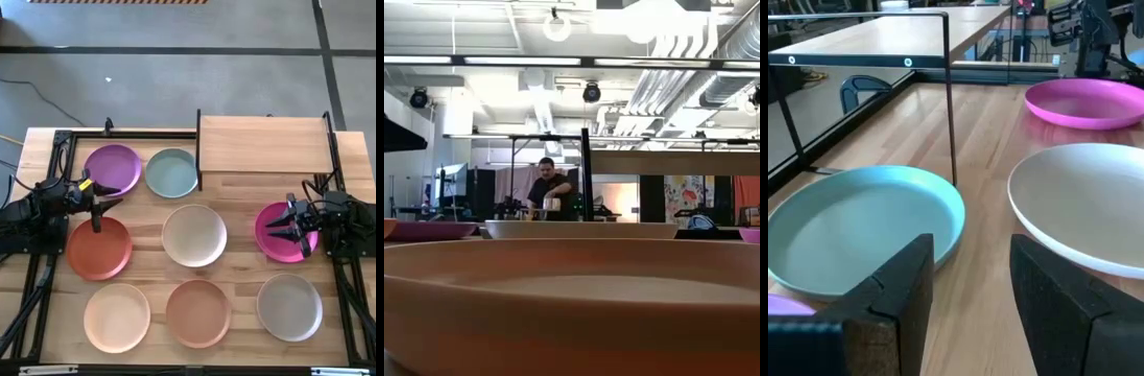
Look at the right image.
[request] Verify: the spot at pixel x=923, y=143 has smaller depth from the camera than the cream plate @ x=1131, y=204. Yes or no?
[reply] no
[request] Find the distance between the blue-green plate @ x=861, y=226 and the camera. (Unit: centimetres)
[reply] 33.1 cm
[request] Who is nearer to the camera, the spot at pixel x=1111, y=283 or the spot at pixel x=1056, y=274?
[reply] the spot at pixel x=1056, y=274
